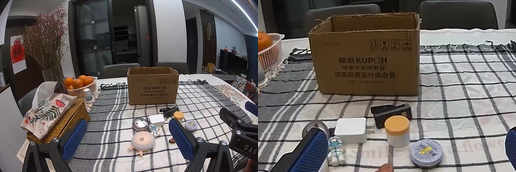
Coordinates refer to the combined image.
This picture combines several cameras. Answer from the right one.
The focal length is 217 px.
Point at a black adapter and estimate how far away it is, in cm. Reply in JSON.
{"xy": [391, 111], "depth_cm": 38.1}
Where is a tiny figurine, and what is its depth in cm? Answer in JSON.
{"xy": [336, 149], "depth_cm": 30.6}
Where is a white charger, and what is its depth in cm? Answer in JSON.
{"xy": [351, 130], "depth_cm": 34.3}
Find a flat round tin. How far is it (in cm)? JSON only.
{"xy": [426, 152], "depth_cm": 30.5}
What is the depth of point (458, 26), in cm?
94.1
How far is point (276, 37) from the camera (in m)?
0.69
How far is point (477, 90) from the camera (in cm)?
48.3
